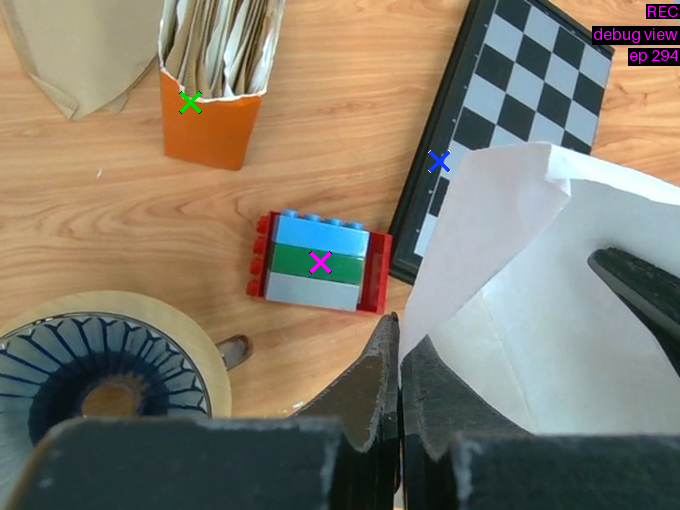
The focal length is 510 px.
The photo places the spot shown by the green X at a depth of 28.6 centimetres.
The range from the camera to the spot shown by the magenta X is 35.7 centimetres.
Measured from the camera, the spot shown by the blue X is 41.8 centimetres away.
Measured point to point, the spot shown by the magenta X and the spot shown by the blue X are 14.1 centimetres apart.
